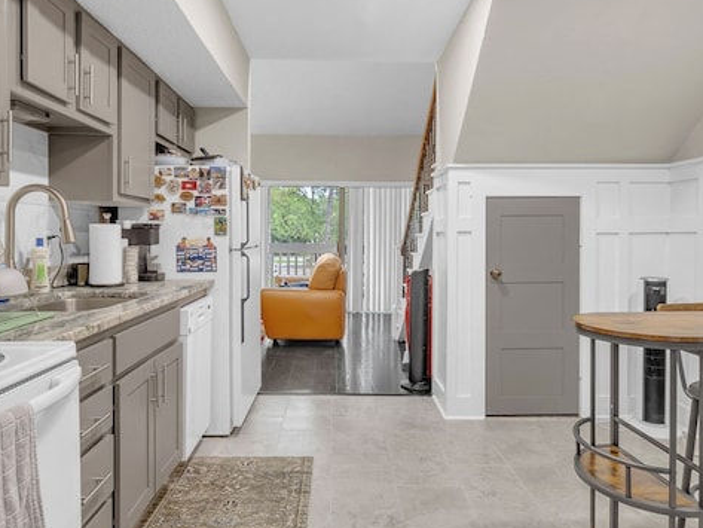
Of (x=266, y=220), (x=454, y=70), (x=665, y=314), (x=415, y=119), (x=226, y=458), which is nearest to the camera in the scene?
(x=665, y=314)

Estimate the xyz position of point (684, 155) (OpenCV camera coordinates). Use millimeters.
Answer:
(2183, -714, 3696)

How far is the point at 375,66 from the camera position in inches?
226

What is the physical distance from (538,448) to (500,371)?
65 cm

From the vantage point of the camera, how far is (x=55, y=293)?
246cm

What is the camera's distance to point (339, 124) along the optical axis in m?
7.21

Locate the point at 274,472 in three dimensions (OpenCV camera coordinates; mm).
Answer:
(-403, 1078, 2915)

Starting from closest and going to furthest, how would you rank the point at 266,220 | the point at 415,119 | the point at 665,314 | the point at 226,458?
the point at 665,314, the point at 226,458, the point at 415,119, the point at 266,220

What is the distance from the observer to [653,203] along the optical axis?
3.83 meters

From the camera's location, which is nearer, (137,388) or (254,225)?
(137,388)

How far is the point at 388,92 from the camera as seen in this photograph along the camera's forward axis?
250 inches

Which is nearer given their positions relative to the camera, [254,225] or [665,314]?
[665,314]

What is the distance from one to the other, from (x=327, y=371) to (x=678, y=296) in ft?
9.10

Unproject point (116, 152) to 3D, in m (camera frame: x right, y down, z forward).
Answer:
(-1.18, -0.56, 2.76)

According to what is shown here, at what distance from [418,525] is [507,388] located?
1.66m

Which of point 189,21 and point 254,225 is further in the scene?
point 254,225

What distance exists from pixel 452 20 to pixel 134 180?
2.15 meters

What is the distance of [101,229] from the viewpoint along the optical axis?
108 inches

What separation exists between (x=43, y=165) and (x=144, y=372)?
1233 millimetres

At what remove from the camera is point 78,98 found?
233cm

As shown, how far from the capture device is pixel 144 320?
2.27 metres

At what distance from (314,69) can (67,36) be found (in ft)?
12.4

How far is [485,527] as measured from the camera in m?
2.42
